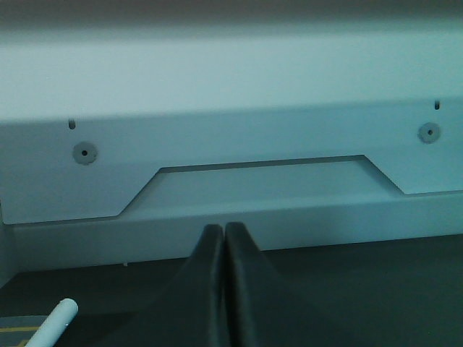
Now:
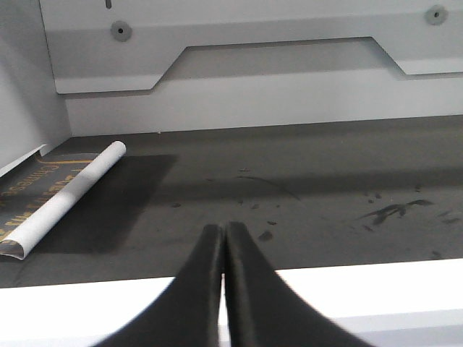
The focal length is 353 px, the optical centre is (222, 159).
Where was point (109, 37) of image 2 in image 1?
[70, 161]
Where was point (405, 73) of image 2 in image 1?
[403, 192]
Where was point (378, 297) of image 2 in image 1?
out of view
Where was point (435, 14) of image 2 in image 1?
[429, 132]
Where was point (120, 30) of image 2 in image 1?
[84, 152]
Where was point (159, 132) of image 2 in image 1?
[125, 264]
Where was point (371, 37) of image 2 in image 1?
[363, 155]
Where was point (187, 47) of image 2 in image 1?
[160, 168]
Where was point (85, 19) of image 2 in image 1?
[42, 141]
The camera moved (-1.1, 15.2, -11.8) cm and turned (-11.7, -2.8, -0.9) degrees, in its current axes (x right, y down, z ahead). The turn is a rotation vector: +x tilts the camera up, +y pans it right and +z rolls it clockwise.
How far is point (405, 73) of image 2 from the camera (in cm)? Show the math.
Same point in image 1: (403, 192)
Lens distortion: small
Corrected for the turn = (403, 192) rotated by (11.7, 2.8, 0.9) degrees = (426, 123)
Disparity in y = 123 − 73 = 50 px
Pixels from centre = 123 − 159 = -36 px
Depth = (focal length × move down − pixels from centre × move ahead) / disparity = (353 × 15.2 − (-36) × (-11.8)) / 50 = (5365.6 − 424.8) / 50 = 4940.8 / 50 = 98.8 cm
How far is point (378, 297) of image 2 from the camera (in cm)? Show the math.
Same point in image 1: out of view, so can't triangulate
Depth ≈ 32.9 cm
